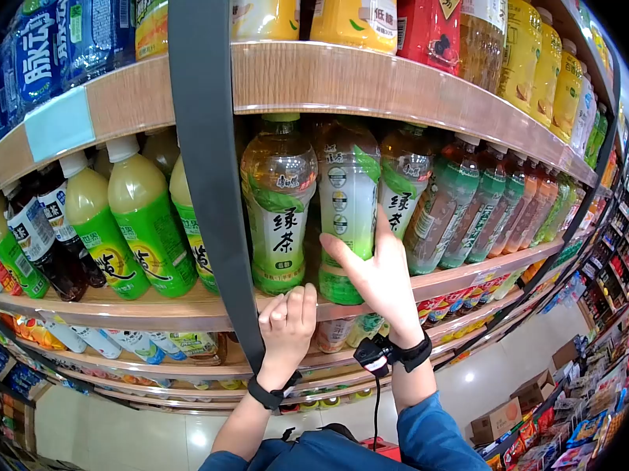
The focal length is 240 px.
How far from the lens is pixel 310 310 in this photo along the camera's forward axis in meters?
0.26

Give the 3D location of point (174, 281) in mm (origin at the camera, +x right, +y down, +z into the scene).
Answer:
(-166, 55, 252)

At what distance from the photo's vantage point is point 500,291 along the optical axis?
56.3 centimetres

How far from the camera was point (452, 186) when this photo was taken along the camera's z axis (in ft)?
0.75

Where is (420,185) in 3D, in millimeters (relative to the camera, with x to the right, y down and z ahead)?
(114, -53, 238)

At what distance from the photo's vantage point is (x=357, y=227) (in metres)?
0.23

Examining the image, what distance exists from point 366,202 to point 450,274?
0.21 m

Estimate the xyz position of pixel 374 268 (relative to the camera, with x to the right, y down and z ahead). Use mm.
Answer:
(57, 31, 222)

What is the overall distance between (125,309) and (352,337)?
0.41m

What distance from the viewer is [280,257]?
241 millimetres

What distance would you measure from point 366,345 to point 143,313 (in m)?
0.27

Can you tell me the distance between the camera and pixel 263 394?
26.8 centimetres

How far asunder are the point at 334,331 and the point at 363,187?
0.903ft

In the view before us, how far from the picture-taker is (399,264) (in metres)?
0.23

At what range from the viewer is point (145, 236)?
0.630 ft

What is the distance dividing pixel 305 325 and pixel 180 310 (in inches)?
5.75

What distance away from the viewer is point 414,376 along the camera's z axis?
257 millimetres

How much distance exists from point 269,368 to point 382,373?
0.489 ft
